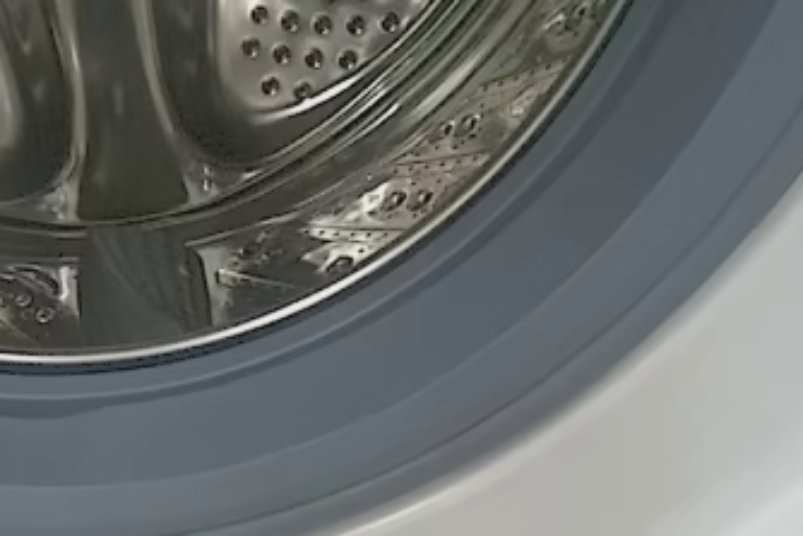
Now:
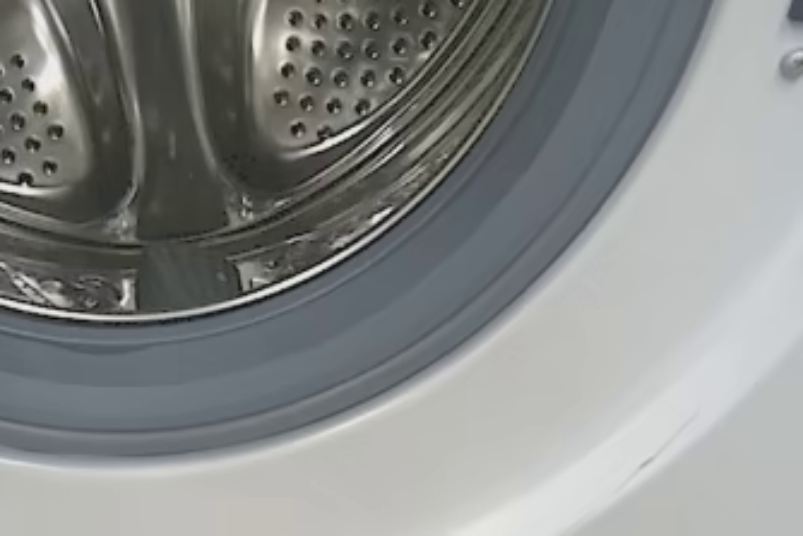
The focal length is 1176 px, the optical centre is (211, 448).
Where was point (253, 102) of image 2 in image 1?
[217, 53]
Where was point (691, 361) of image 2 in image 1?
out of view
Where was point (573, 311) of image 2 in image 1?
[694, 377]
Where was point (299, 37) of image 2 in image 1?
out of view
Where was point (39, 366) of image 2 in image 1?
out of view
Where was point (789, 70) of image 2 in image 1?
out of view
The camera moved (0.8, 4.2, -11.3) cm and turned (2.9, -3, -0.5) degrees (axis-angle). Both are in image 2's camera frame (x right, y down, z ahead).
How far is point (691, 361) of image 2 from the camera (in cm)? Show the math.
Match in image 1: out of view, so can't triangulate
Depth by eye ≈ 38.0 cm
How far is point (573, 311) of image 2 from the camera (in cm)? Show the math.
Match in image 1: (694, 377)
Lens distortion: small
With the camera's turn undone = (694, 377) rotated by (-2.9, 3, 0.5) degrees = (767, 440)
Shift in x = 767 - 573 = 194 px
Pixels from centre = 767 - 211 = 556 px
Depth = (focal length · move right - pixels from centre · move ahead) / shift = (1176 · 0.8 - 556 · (-11.3)) / 194 = (940.8 - (-6282.8)) / 194 = 7223.6 / 194 = 37.2 cm
